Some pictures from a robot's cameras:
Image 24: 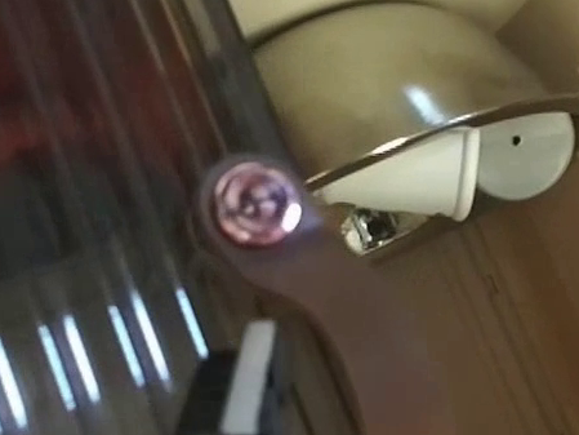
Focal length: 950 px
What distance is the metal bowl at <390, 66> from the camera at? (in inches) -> 13.6 inches
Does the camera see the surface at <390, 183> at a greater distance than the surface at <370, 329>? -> yes
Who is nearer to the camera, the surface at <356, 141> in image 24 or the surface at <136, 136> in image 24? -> the surface at <136, 136> in image 24
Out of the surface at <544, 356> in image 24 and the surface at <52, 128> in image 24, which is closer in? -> the surface at <52, 128> in image 24
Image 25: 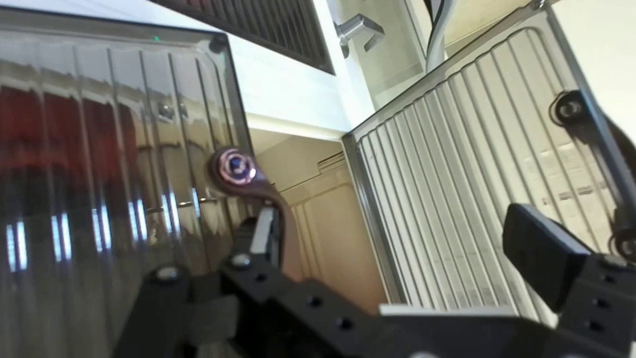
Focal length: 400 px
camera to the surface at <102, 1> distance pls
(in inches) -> 8.6 inches
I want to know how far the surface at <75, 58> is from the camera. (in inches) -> 7.6 inches
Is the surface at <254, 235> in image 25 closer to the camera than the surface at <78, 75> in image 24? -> yes
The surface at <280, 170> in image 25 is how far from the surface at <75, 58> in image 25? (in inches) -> 11.8 inches
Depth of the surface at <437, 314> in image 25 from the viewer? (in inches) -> 3.9 inches
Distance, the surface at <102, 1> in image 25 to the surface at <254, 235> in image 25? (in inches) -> 6.8 inches
